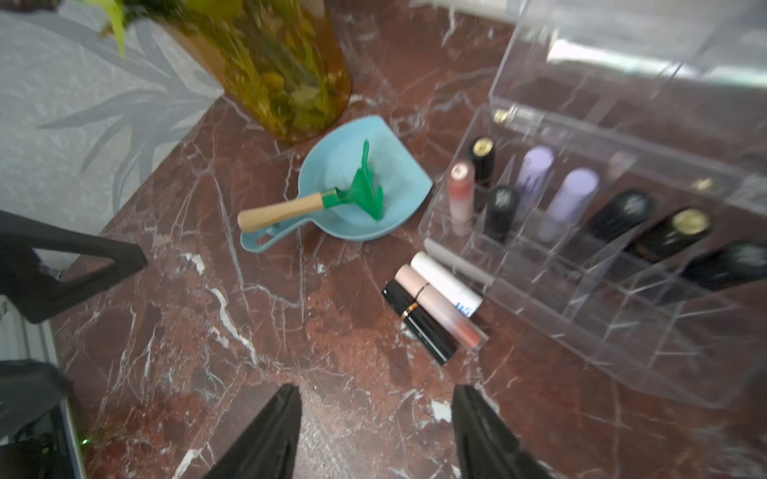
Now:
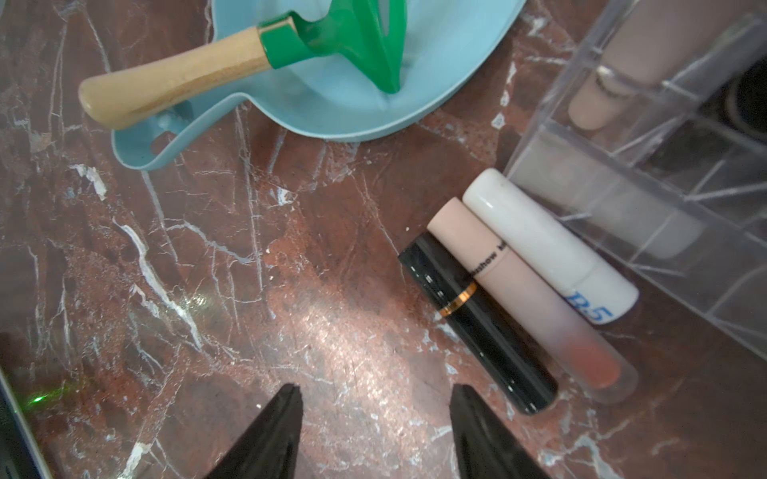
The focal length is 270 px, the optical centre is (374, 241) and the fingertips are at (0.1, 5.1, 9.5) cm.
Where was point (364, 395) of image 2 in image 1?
[362, 380]
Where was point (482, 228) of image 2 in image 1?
[418, 276]
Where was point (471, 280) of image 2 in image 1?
[415, 302]
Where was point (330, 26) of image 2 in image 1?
[351, 192]
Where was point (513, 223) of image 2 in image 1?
[430, 273]
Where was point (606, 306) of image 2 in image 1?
[469, 306]
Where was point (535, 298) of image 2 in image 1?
[442, 308]
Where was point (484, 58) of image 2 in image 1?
[418, 206]
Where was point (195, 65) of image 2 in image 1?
[290, 207]
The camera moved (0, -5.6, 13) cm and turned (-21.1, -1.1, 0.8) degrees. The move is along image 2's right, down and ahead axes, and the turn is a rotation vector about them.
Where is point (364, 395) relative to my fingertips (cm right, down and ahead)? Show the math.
Match in image 1: (362, 380)
Lens distortion: small
Corrected for the turn = (362, 380) rotated by (21.1, 1.1, -0.8) degrees = (369, 270)
Parallax in y = 270 - 395 = -125 px
Pixels from centre = 270 - 241 = 29 px
Depth = (focal length × move down - pixels from centre × move ahead) / parallax = (270 × (-5.6) - 29 × 13) / (-125) = (-1512 - 377) / (-125) = -1889 / (-125) = 15.1 cm
Right of the camera ≈ -0.6 cm
Down from the camera ≈ 8.1 cm
From the fingertips = (right, down, depth) - fingertips = (-0.6, 8.1, 15.1) - (0.1, 5.1, 9.5) = (-0.7, 3.0, 5.6) cm
Would closing now pinch that exact spot? no
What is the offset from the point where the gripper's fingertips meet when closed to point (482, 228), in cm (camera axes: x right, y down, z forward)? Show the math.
Match in image 1: (418, 276)
Lens distortion: small
Corrected for the turn = (418, 276) rotated by (21.1, 1.1, -0.8) degrees = (424, 174)
Parallax in x = 424 - 482 = -58 px
Pixels from centre = 424 - 374 = 50 px
Depth = (focal length × move right - pixels from centre × move ahead) / parallax = (270 × 0 - 50 × 13) / (-58) = (0 - 650) / (-58) = -650 / (-58) = 11.2 cm
Right of the camera = (x - centre x) × depth / focal length = (482 - 374) × 11.2 / 270 = 4.5 cm
Down from the camera = (y - centre y) × depth / focal length = (228 - 241) × 11.2 / 270 = -0.5 cm
From the fingertips = (right, down, depth) - fingertips = (4.5, -0.5, 11.2) - (0.1, 5.1, 9.5) = (4.4, -5.6, 1.7) cm
Would closing now pinch that exact spot? no
